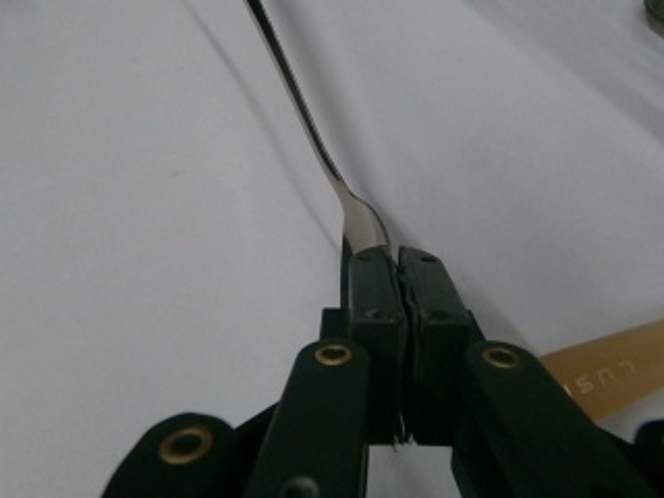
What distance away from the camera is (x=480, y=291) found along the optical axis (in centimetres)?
12.2

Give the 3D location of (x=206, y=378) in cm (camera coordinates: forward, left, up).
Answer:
(12.6, 3.5, -3.6)

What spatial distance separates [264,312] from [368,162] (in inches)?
2.25

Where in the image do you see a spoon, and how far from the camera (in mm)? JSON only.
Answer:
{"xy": [308, 115], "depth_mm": 156}

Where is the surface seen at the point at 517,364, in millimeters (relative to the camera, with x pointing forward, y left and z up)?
(66, -28, -17)

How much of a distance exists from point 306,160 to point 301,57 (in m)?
0.046

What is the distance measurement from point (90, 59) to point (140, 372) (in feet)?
0.441

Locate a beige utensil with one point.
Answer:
[654,343]

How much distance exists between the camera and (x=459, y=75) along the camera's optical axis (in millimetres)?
152

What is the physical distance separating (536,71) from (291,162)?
0.087 meters

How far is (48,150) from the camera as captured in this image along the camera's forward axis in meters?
0.171

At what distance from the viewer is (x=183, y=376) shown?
0.419 ft

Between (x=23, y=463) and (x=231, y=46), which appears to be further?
(x=231, y=46)

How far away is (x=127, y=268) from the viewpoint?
14.5cm

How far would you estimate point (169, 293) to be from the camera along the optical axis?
139 millimetres

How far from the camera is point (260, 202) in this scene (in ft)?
0.478

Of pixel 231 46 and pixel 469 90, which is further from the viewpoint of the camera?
pixel 231 46

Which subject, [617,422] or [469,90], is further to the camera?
[469,90]

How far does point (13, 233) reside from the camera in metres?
0.158
